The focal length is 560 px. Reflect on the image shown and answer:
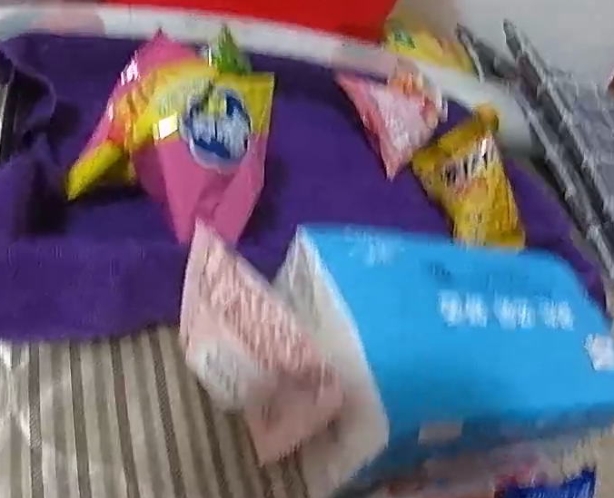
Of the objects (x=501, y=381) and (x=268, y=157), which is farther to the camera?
(x=268, y=157)

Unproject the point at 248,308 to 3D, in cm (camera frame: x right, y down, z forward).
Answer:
(-1.9, 1.9, 17.7)

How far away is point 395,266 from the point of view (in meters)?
0.198

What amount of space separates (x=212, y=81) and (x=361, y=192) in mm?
136

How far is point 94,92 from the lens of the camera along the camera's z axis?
320 millimetres

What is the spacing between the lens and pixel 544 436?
0.201 meters

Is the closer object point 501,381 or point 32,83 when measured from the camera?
point 501,381

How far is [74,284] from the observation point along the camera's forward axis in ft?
0.601

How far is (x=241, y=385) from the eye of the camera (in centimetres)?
18.1

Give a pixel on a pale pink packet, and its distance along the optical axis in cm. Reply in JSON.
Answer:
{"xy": [251, 345], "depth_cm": 17.5}

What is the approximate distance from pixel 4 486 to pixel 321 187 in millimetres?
236

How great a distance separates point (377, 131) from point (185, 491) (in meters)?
0.270

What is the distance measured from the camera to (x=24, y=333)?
0.601ft

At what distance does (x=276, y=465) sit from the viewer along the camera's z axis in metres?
0.188

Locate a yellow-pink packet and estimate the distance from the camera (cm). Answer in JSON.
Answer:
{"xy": [187, 136], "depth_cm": 21.4}

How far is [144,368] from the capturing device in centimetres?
20.0

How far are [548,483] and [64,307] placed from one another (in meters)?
0.194

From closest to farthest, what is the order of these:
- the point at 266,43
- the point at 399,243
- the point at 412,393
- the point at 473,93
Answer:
the point at 412,393 < the point at 399,243 < the point at 266,43 < the point at 473,93

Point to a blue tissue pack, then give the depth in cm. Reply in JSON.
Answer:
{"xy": [470, 345], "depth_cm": 18.4}

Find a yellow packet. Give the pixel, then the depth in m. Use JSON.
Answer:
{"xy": [470, 180], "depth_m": 0.321}

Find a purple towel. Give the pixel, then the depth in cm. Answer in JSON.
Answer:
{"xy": [62, 261], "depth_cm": 17.9}

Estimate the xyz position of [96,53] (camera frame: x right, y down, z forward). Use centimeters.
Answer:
(-12.5, -13.1, 32.2)
